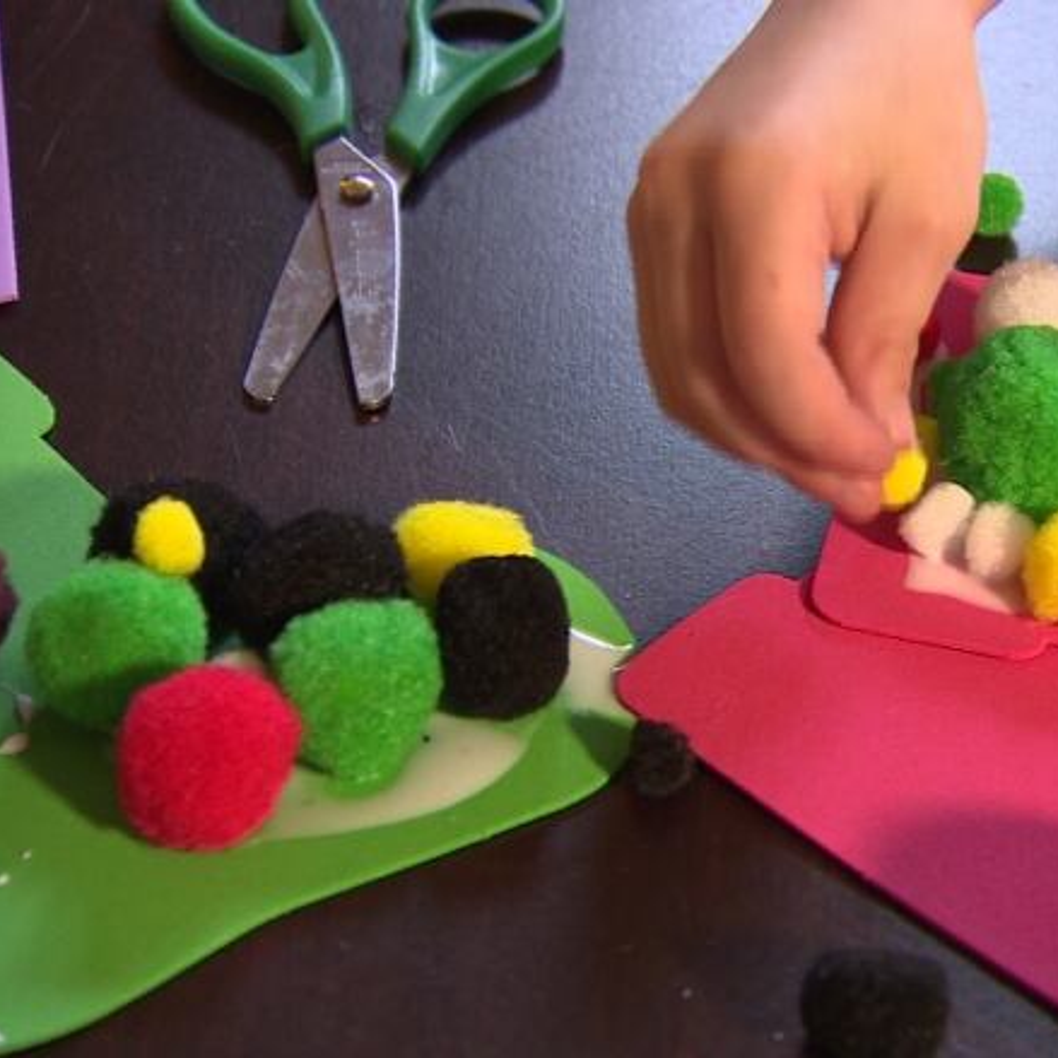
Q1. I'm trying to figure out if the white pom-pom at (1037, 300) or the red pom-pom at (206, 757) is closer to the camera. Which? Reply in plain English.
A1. Of the white pom-pom at (1037, 300) and the red pom-pom at (206, 757), nearest the camera position is the red pom-pom.

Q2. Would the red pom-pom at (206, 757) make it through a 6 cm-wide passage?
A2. yes

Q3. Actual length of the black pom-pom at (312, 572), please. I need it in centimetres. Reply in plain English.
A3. End to end, the black pom-pom at (312, 572) spans about 3.6 cm.

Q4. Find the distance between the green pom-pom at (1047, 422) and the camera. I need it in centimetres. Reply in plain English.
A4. The picture puts the green pom-pom at (1047, 422) at a depth of 54.1 cm.

